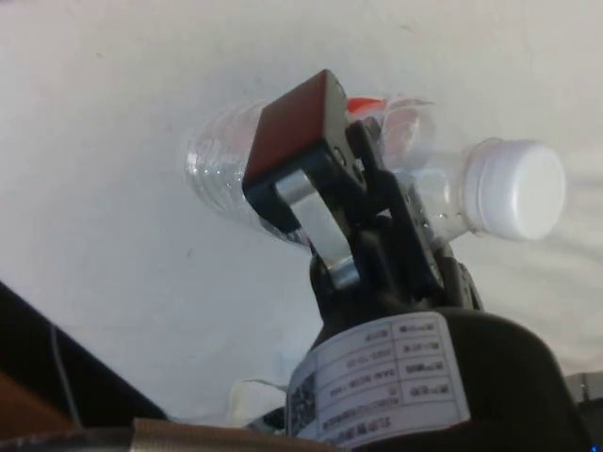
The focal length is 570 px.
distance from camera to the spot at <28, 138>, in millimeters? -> 548 mm
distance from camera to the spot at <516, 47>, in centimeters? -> 48.9 cm
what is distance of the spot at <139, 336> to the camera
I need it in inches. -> 30.6 in
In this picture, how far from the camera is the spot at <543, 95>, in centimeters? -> 52.2 cm
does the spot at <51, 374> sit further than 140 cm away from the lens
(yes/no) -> No
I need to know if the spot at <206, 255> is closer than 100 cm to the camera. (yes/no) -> Yes
